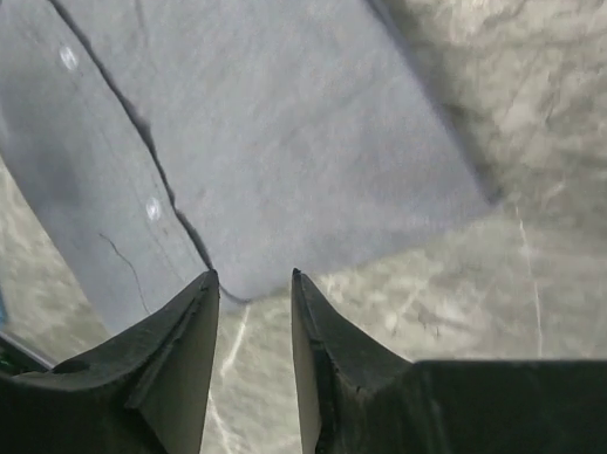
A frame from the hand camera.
- the grey shirt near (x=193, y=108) side relative to gripper (left/right): Left.
